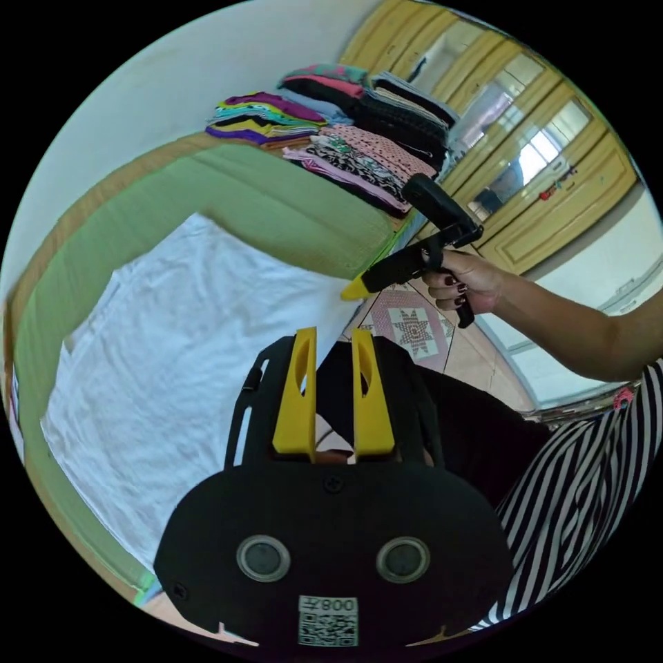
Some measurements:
* **distance from the spot at pixel <208, 410> to the spot at pixel <182, 266> (centimeters):** 25.7
* **the spot at pixel <181, 329> camera distance (centimeters):** 24.5
* **the spot at pixel <315, 254> ↔ the spot at pixel <181, 329> distance (centimeters):** 29.4
* **the spot at pixel <373, 429> camera depth (centimeters):** 6.7
* **point-to-point distance the spot at pixel <373, 429>–the spot at pixel <387, 297> (centimeters):** 132.5
* **the spot at pixel <315, 254> camera distance (centimeters):** 39.2
* **camera range gap the spot at pixel <182, 266> over the spot at pixel <208, 410> (centimeters):** 5.4
